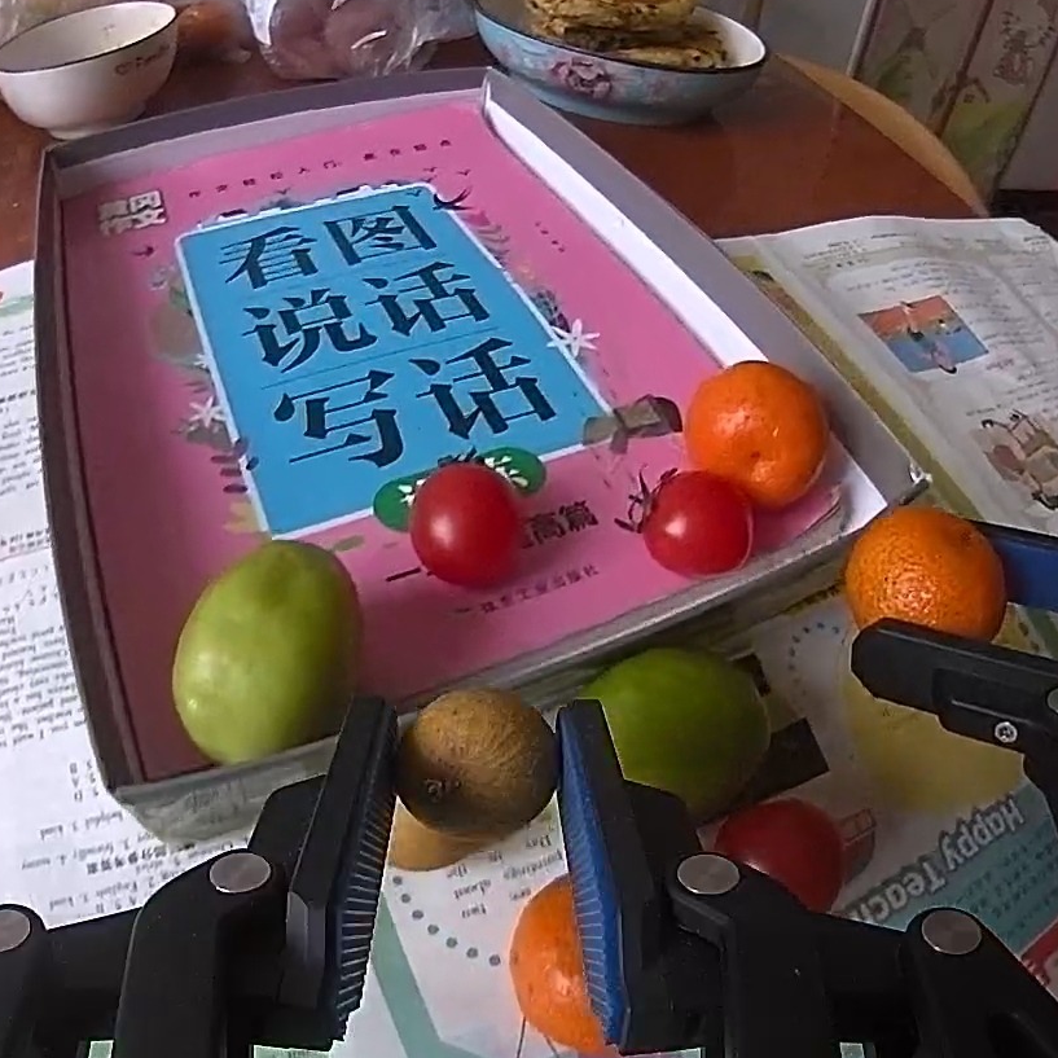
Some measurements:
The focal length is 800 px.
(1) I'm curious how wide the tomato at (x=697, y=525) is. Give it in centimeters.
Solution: 2.9 cm.
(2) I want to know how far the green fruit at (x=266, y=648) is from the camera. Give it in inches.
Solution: 5.9 in.
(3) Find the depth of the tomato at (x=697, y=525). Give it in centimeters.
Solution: 19.8 cm.
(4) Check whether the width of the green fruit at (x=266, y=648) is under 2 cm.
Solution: No.
